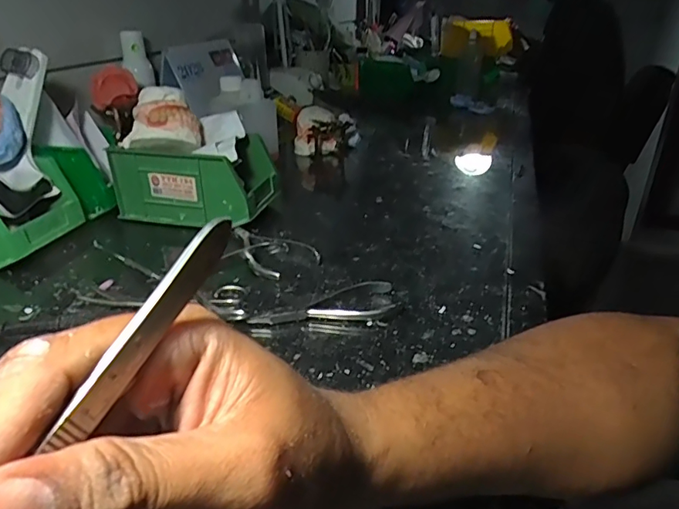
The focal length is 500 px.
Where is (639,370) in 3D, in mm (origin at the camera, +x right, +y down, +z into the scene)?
(154, 60, 258)

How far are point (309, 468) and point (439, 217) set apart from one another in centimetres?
48.4

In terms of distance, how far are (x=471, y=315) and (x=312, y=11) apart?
1.199 m

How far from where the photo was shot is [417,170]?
76.7cm

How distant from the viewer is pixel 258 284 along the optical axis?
0.470 m

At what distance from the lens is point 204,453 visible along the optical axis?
0.128m

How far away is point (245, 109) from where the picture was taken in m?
0.774

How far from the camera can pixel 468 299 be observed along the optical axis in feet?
1.433

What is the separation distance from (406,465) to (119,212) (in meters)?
0.513

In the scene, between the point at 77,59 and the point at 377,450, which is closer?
the point at 377,450

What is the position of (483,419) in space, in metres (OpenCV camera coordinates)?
(0.061, 0.070, 0.213)

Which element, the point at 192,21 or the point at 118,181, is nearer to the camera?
the point at 118,181

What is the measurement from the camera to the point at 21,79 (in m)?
0.529

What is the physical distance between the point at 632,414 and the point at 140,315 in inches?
9.22

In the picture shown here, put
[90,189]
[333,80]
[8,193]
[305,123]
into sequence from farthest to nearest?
[333,80] → [305,123] → [90,189] → [8,193]

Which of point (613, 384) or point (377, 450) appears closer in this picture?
point (377, 450)

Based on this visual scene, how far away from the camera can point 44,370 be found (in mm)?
114

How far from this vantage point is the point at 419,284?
460 millimetres

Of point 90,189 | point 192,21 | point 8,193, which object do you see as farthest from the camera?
point 192,21

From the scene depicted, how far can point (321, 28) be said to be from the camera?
134.8 centimetres

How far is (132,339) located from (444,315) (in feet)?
1.043

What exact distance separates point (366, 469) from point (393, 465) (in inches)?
0.55

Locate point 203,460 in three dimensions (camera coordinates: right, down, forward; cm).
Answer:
(-3.4, 5.2, 12.6)
